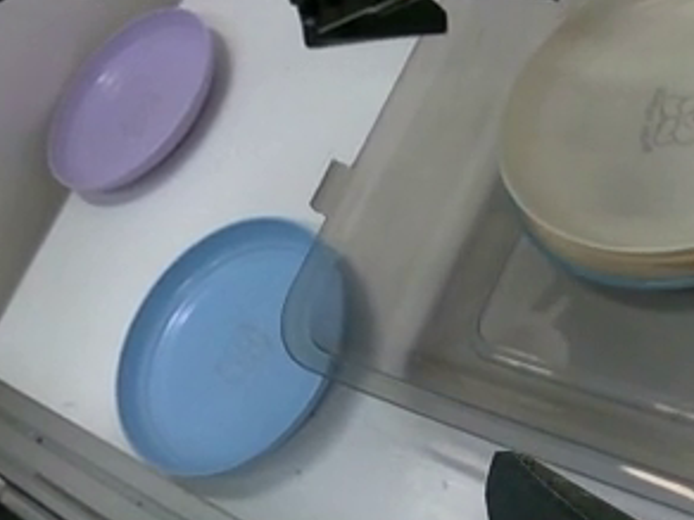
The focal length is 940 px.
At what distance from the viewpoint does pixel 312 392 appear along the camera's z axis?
0.609 meters

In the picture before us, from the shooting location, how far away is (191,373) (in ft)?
2.221

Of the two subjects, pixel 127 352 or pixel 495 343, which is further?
pixel 127 352

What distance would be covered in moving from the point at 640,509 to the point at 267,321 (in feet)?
0.950

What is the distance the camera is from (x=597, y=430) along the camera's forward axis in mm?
504

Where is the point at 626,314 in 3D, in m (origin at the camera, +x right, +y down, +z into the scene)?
(0.152, 0.031, 0.529)

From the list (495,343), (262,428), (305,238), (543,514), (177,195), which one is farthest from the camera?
(177,195)

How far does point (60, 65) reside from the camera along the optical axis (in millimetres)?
926

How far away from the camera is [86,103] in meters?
0.925

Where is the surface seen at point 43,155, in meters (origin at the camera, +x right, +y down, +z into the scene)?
(-0.305, -0.105, 0.926)

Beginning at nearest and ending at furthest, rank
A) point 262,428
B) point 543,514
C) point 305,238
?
point 543,514, point 262,428, point 305,238

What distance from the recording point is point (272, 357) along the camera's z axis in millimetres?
643

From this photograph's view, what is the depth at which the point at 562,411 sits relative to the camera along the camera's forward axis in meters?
0.520

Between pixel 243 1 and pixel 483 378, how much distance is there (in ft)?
1.568

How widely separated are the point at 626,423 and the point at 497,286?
12.2cm

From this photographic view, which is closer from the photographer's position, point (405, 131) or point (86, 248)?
point (405, 131)

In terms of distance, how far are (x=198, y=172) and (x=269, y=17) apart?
15.7 cm

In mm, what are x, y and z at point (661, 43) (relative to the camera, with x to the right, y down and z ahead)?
(185, -126, 587)

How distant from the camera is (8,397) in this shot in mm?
800

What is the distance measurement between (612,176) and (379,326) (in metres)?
0.168

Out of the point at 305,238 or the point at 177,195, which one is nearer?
the point at 305,238

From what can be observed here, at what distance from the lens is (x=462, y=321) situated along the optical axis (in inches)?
22.95

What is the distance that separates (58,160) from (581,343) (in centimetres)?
56.2
